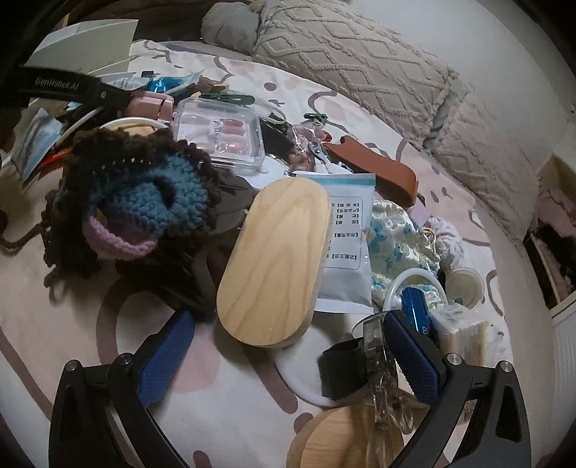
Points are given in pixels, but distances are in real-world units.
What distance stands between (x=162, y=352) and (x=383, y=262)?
0.475 ft

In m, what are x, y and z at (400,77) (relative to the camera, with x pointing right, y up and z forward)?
(0.352, 0.544, 0.487)

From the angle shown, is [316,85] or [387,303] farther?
[316,85]

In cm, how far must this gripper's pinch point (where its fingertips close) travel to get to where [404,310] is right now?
7.7

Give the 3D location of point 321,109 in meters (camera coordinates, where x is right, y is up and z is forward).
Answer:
(0.054, 0.237, 0.328)

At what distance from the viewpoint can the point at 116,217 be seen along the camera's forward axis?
0.06 meters

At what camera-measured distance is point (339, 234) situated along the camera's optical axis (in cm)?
12.8

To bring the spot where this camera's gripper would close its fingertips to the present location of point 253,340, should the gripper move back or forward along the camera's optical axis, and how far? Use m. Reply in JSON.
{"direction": "back", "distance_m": 0.044}

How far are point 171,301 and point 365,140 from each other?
359mm

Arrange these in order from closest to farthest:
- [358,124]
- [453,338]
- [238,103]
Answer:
[453,338]
[238,103]
[358,124]

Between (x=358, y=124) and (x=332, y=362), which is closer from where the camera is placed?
(x=332, y=362)

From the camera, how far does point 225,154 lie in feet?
0.48

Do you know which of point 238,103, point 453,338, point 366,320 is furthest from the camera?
point 238,103

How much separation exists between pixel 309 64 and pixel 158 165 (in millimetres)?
715

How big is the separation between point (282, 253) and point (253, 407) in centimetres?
7.6

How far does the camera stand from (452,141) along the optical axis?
1.779ft

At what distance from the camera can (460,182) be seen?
60.8cm

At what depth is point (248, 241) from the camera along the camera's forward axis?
4.13 inches

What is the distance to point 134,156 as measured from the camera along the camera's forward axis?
62 mm

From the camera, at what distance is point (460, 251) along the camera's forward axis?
6.84 inches

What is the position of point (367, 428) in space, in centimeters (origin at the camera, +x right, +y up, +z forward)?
(4.0, -9.3, 8.1)

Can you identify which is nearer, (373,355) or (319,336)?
(373,355)

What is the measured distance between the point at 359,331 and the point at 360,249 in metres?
0.05

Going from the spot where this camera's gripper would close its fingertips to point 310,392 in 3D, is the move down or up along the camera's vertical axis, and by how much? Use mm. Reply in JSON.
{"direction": "down", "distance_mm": 39}

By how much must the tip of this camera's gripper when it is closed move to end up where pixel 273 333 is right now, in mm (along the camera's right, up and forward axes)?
(-8, 1, -44)

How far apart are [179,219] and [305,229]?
2.26 inches

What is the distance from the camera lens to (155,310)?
97 millimetres
